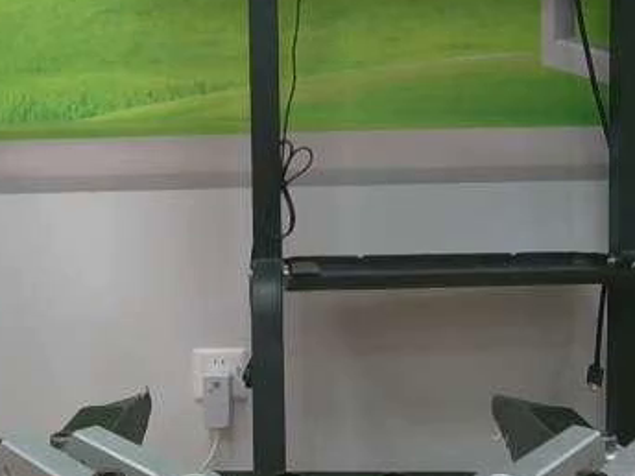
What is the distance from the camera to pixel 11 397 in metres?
1.16

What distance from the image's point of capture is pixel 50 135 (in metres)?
1.13

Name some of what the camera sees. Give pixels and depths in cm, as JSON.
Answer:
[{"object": "white wall socket", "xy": [218, 379], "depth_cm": 113.0}, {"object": "black metal TV stand", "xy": [263, 165], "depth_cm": 99.5}]

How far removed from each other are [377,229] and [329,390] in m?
0.27

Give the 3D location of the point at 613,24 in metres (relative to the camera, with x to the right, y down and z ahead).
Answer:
(0.419, -0.302, 1.036)

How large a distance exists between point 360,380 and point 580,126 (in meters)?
0.53

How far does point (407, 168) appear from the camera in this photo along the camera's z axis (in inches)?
45.05

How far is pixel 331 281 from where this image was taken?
2.764 ft

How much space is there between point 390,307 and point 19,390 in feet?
2.04

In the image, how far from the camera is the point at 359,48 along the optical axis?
3.704 feet

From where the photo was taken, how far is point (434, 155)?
1143mm

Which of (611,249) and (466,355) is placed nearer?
(611,249)

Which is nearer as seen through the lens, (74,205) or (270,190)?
(270,190)

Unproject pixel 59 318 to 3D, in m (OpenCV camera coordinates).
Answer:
(-0.417, 0.130, 1.152)

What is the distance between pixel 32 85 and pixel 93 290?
0.34m

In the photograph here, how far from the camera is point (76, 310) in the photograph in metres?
1.15

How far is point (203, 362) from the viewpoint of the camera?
1.16 m

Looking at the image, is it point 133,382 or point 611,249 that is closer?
point 611,249
